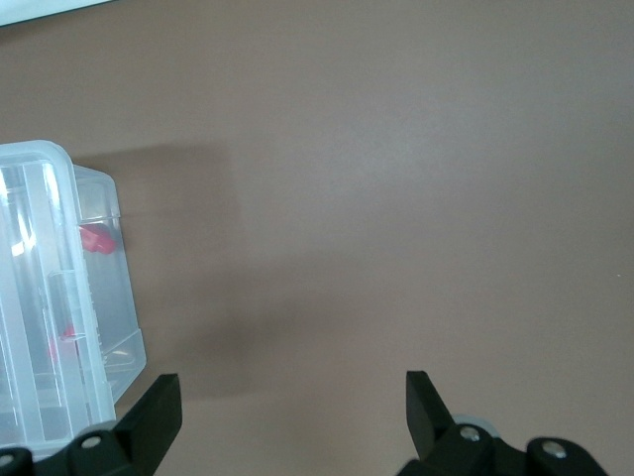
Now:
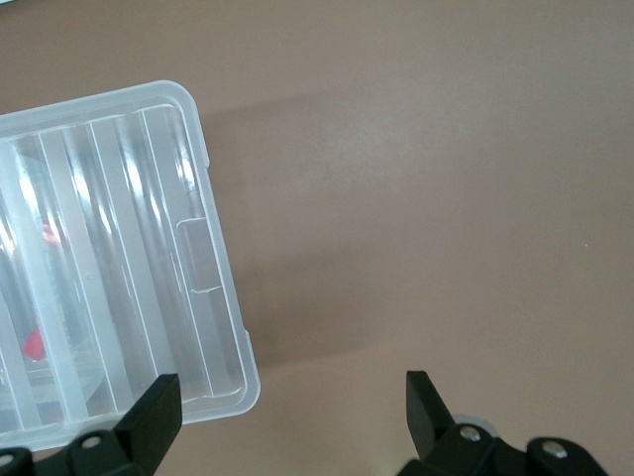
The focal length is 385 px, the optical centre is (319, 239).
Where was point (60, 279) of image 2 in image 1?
[92, 283]
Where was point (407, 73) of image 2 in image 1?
[443, 96]
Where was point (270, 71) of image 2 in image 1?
[308, 88]
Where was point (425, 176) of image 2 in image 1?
[456, 198]
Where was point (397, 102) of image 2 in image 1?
[432, 124]
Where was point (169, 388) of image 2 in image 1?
on the gripper
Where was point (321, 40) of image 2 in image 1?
[359, 59]
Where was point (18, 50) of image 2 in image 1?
[65, 59]
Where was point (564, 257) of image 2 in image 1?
[594, 286]
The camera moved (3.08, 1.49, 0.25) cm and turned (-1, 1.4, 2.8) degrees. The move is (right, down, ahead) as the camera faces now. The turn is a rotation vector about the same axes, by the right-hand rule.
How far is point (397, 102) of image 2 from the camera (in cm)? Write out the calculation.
Match in image 1: (432, 124)
Lens distortion: small
Corrected for the turn = (432, 124) rotated by (1, -1.4, -2.8) degrees = (417, 112)
Parallax in x = 417 - 397 = 20 px
Pixels from centre = 417 - 319 = 98 px
Depth = (focal length * move right - pixels from centre * move ahead) / parallax = (385 * 3.08 - 98 * 0.25) / 20 = (1185.8 - 24.5) / 20 = 1161.3 / 20 = 58.1 cm
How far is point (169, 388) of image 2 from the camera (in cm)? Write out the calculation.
Match in image 1: it moves with the camera, so can't triangulate
Estimated depth: about 14.0 cm
